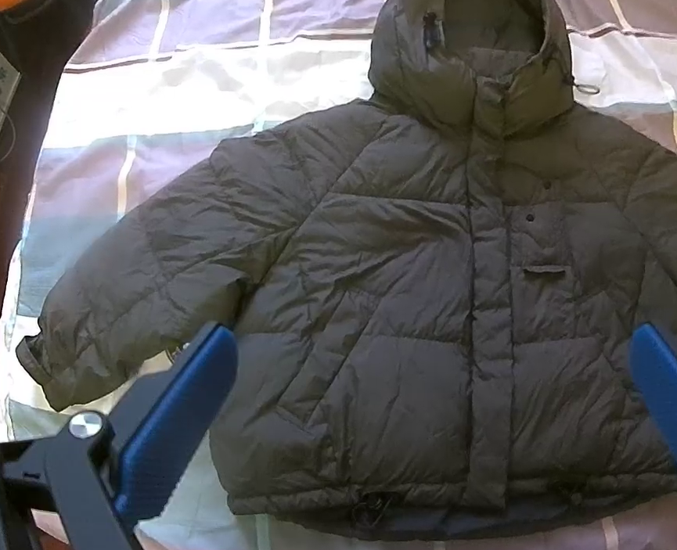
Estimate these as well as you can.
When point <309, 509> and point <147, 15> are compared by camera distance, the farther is point <147, 15>.
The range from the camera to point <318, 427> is 476 mm.
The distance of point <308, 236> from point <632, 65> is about 569 mm.
